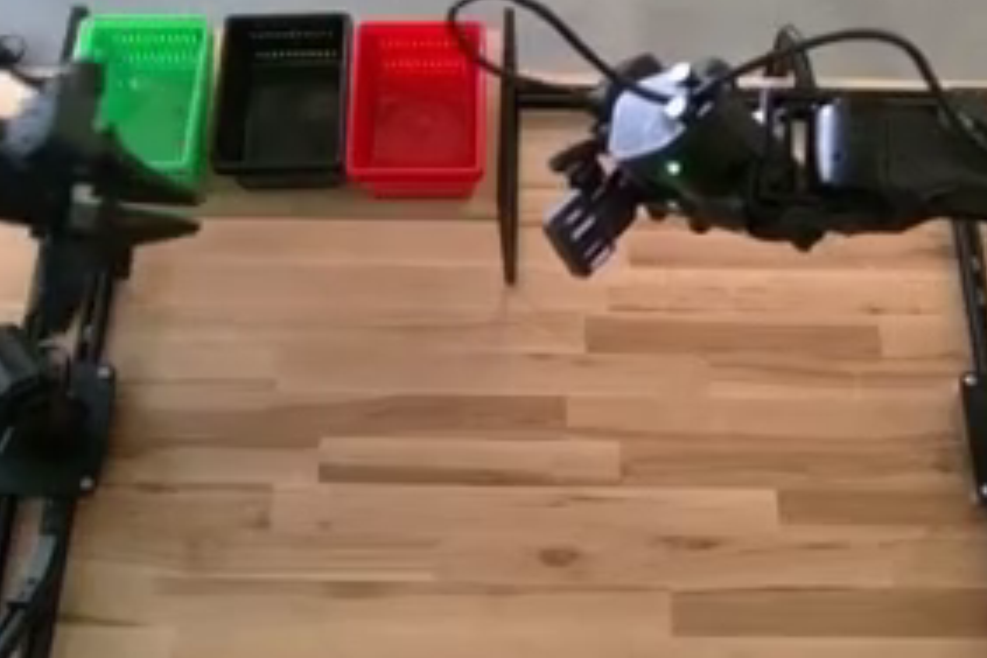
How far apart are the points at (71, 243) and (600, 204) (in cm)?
33.6
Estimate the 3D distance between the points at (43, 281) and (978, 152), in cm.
55.7
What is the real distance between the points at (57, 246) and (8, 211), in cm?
5.1
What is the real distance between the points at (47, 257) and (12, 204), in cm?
5.0
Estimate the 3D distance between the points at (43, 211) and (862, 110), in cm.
50.8
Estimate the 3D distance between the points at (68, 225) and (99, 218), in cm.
2.0
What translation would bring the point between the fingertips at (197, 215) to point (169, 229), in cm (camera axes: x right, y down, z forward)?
-1.2, 1.1, -2.3
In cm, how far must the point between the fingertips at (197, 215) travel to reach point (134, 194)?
4.5
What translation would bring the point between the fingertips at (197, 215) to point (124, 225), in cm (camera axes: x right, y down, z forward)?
-3.3, 0.9, -5.2
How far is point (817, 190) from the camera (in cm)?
64.9
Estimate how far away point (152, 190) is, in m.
0.767
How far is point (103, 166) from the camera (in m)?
0.745
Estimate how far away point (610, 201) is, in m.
0.765
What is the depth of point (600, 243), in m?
0.756
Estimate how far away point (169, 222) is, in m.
0.751
